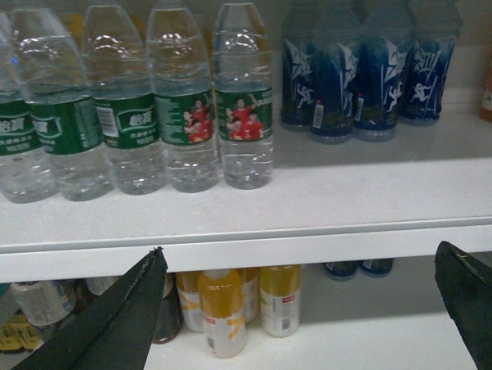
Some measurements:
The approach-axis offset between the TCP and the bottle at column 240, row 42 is 271 millimeters.
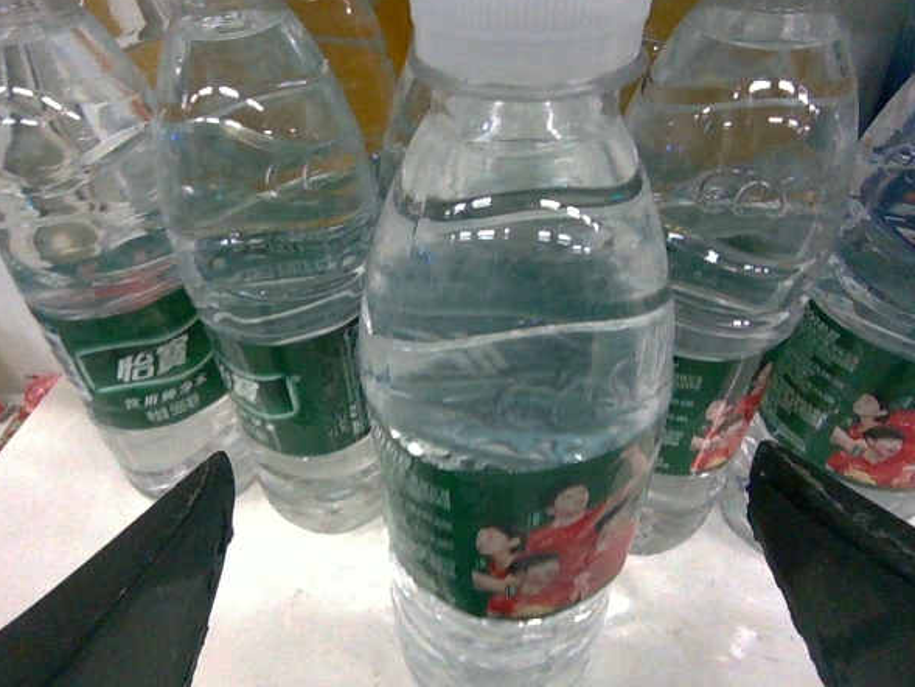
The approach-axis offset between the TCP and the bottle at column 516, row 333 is 6 millimeters.
